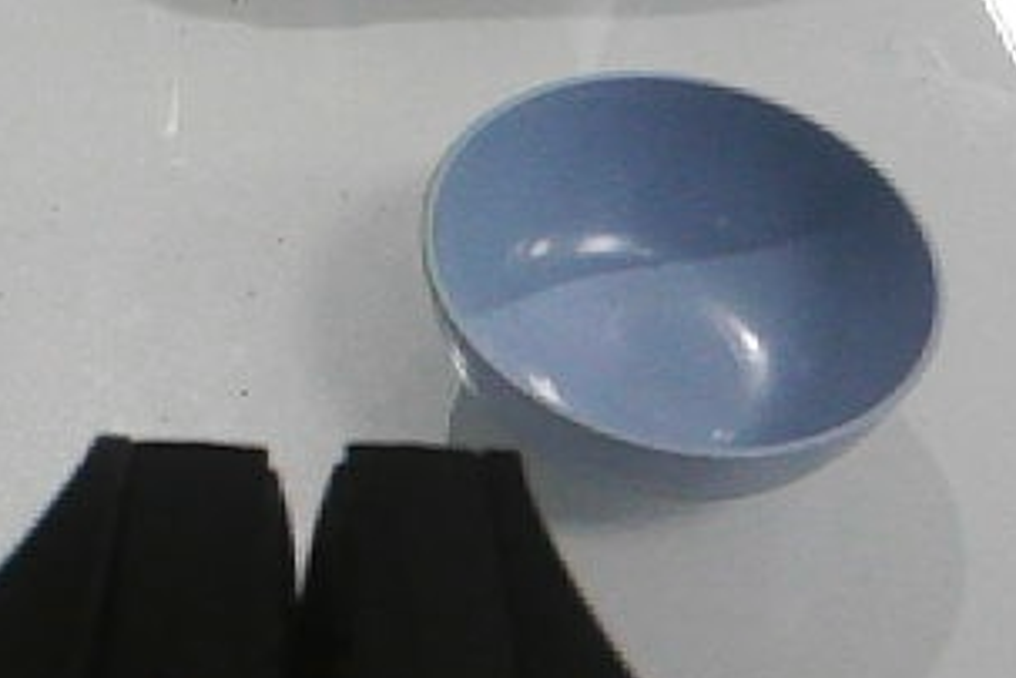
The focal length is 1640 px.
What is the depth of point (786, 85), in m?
0.56
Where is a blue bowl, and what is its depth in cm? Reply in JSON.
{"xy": [682, 283], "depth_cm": 48.2}
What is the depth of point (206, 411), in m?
0.46
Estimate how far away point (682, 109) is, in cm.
47.7
